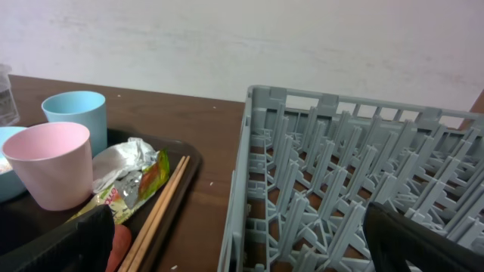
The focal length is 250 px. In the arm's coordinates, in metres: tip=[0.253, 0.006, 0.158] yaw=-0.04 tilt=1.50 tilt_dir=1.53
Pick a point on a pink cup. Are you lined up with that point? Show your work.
Pink cup: pixel (48, 150)
Going straight down, the gripper lands: below the picture
Offset right in the picture ≈ -0.222 m
Offset up in the picture ≈ 0.175 m
Picture right, in the arm's axes = (cos(yaw), sin(yaw)) = (cos(-0.04), sin(-0.04)) = (0.999, -0.040)
Picture up, in the arm's axes = (-sin(yaw), cos(yaw)) = (0.040, 0.999)
Move = offset right * picture right + offset up * picture up = -0.222 * (0.999, -0.040) + 0.175 * (0.040, 0.999) = (-0.215, 0.184) m
Target = tip + move = (0.253, 0.006) + (-0.215, 0.184) = (0.038, 0.190) m
Length of the move = sqrt((-0.215)^2 + 0.184^2) = 0.283 m
Lined up (within 0.02 m)? 0.283 >= 0.02, so no
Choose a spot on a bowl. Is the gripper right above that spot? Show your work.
Bowl: pixel (12, 188)
Going straight down, the gripper lands: below the picture
Offset right in the picture ≈ -0.248 m
Offset up in the picture ≈ 0.142 m
Picture right, in the arm's axes = (cos(yaw), sin(yaw)) = (cos(-0.04), sin(-0.04)) = (0.999, -0.040)
Picture up, in the arm's axes = (-sin(yaw), cos(yaw)) = (0.040, 0.999)
Move = offset right * picture right + offset up * picture up = -0.248 * (0.999, -0.040) + 0.142 * (0.040, 0.999) = (-0.242, 0.152) m
Target = tip + move = (0.253, 0.006) + (-0.242, 0.152) = (0.011, 0.158) m
Length of the move = sqrt((-0.242)^2 + 0.152^2) = 0.286 m
Lined up (within 0.02 m)? 0.286 >= 0.02, so no
